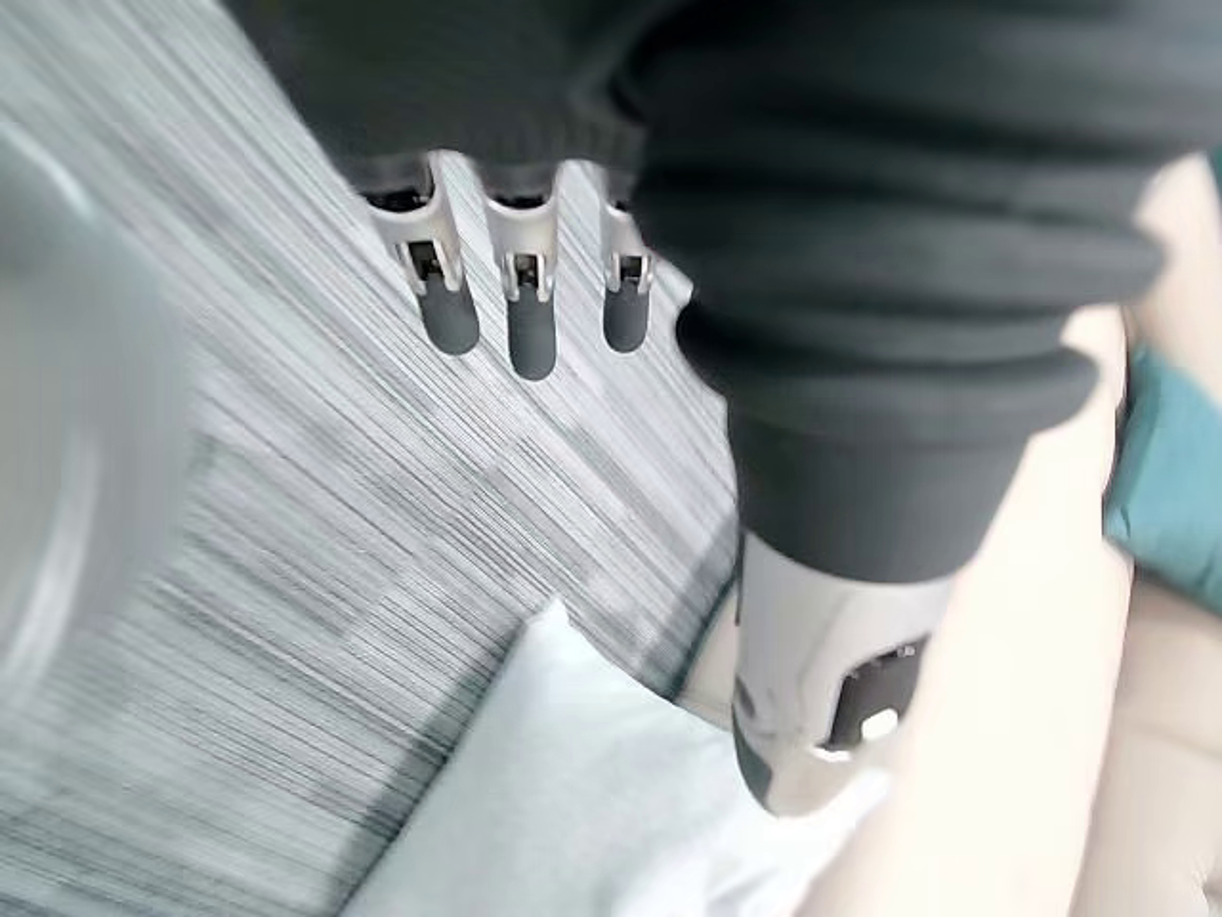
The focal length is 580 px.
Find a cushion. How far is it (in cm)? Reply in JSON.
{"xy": [1165, 501], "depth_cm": 84.5}
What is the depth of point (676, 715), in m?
0.526
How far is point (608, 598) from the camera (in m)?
0.728
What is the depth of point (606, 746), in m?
0.516
